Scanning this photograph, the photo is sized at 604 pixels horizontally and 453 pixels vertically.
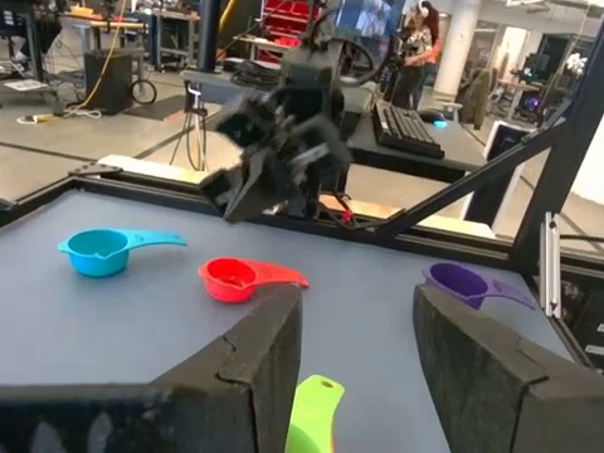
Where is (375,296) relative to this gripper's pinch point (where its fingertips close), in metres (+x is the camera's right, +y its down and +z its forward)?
(0.077, 0.067, 0.395)

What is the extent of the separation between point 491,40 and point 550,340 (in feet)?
13.94

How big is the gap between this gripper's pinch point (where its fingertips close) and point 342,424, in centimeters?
26.7

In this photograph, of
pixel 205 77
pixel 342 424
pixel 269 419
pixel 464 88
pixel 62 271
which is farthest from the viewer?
pixel 464 88

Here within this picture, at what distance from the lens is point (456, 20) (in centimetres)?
374.6

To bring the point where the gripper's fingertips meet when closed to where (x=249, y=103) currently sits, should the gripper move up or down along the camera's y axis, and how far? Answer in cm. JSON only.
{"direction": "up", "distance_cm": 14.7}

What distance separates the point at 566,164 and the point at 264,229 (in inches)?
17.35

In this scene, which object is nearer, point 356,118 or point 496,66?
point 356,118

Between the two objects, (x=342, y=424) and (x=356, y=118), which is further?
(x=356, y=118)

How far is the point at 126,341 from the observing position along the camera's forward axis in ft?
1.26

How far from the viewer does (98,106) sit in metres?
3.82

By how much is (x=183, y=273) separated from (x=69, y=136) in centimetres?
335.3

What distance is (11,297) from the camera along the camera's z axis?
1.367 ft

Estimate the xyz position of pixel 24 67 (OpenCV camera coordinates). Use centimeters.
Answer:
(-262.2, -150.8, 396.7)

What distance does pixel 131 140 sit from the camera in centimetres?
340.9

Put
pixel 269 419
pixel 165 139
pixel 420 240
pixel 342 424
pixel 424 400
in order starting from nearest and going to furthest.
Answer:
pixel 269 419 < pixel 342 424 < pixel 424 400 < pixel 420 240 < pixel 165 139

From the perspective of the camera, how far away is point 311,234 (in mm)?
628

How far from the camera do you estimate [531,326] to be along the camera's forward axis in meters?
0.49

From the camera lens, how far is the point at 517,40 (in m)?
3.89

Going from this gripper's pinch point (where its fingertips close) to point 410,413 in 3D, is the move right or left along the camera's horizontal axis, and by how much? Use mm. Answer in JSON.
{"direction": "right", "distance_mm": 81}

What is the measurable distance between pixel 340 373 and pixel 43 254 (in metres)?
0.37

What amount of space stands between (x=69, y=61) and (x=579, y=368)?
4.96m

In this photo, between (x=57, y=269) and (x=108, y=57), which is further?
(x=108, y=57)

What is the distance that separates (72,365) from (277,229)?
33.9 centimetres

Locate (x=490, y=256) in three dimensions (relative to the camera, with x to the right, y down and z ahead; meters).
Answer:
(0.293, 0.046, 0.618)

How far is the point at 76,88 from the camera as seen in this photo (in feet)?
12.93

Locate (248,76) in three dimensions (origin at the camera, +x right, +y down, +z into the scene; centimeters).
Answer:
(-12.4, -35.2, 96.2)
